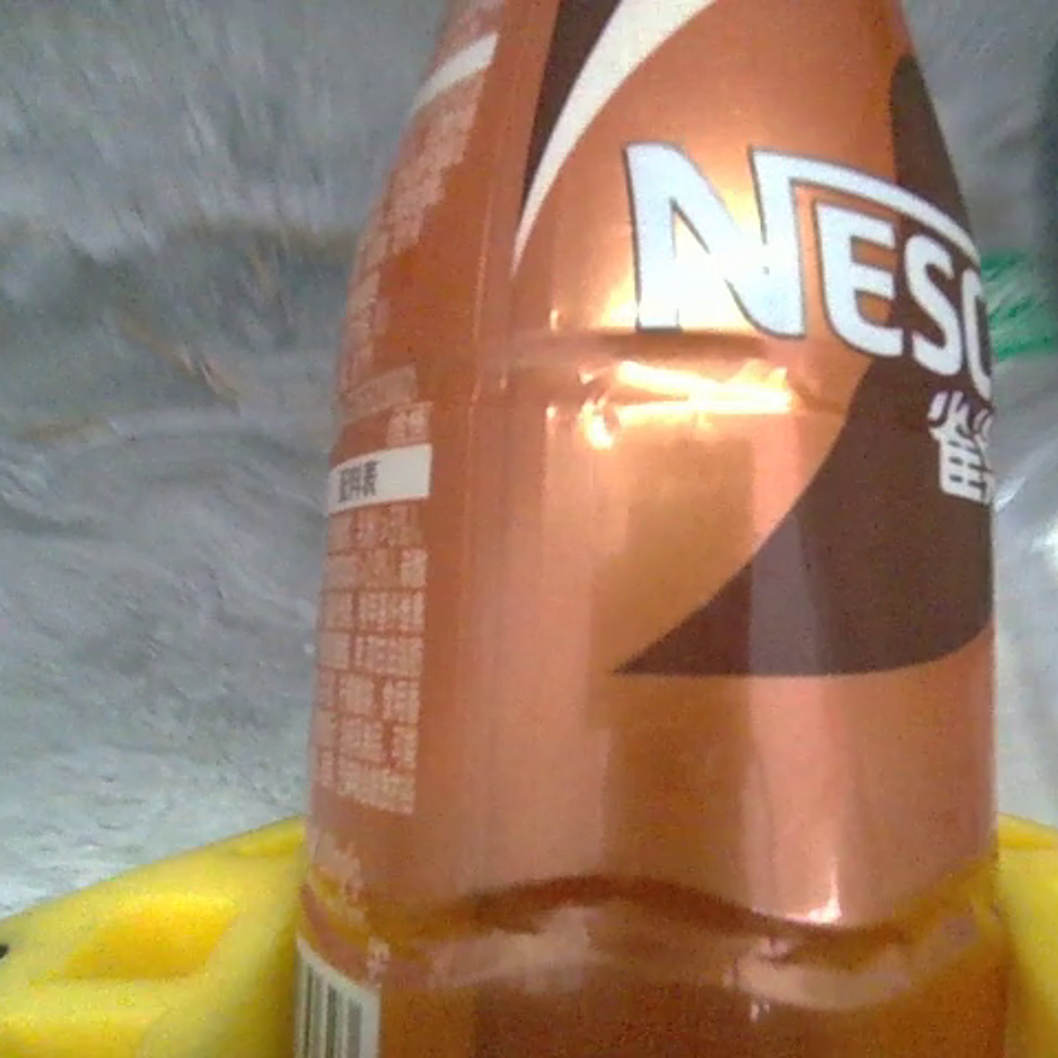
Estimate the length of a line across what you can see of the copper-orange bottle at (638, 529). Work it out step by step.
True span: about 5.3 cm
Edges: (329, 529), (990, 529)
Span in the image = 990 - 329 = 661 px
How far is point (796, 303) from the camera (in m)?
0.06
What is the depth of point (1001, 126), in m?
0.20
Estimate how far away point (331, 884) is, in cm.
6.4
